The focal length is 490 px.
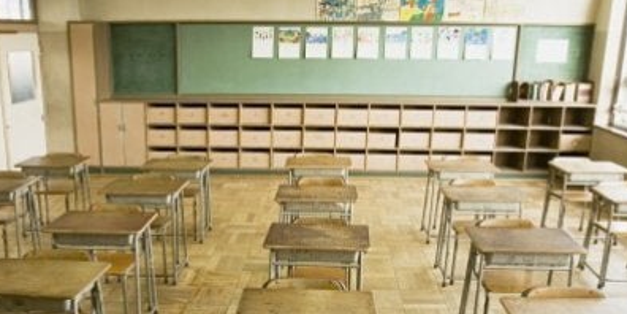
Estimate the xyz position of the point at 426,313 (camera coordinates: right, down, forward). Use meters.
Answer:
(0.84, 1.15, 3.65)

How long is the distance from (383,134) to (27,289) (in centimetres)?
518

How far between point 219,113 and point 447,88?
3319 millimetres

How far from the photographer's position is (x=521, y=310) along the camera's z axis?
2.29 metres

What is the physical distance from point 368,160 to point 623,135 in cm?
331

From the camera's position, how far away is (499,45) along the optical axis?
22.4ft

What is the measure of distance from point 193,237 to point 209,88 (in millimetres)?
2842

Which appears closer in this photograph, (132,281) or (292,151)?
(132,281)

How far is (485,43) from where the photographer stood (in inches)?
269

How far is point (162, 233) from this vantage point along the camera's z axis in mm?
4365

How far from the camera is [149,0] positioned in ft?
22.7

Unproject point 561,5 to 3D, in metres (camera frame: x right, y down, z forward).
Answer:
(3.50, -2.14, 6.67)

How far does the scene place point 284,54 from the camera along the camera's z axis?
278 inches

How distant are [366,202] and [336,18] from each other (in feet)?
8.72

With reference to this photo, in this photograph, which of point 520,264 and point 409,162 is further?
point 409,162

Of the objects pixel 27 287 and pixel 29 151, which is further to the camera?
pixel 29 151

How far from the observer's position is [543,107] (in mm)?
6776

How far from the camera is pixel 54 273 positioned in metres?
2.63

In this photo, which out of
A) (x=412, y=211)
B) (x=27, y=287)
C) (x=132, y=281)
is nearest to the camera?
(x=27, y=287)

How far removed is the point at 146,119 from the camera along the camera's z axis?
7022 mm

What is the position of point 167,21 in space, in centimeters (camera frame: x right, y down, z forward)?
(-207, -193, 697)

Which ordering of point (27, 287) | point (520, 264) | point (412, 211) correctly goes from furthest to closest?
point (412, 211)
point (520, 264)
point (27, 287)

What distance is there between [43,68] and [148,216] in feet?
15.4
